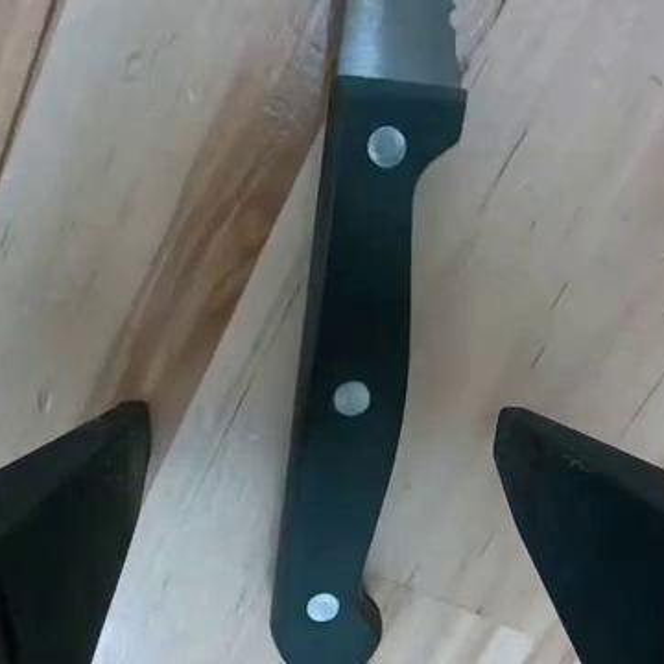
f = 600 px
**What's the left-right and up-down distance between where the gripper is pointing and the slim dark knife @ (397, 94)?
A) 8 mm to the right, 59 mm up B) 8 mm to the right, 59 mm down**
A

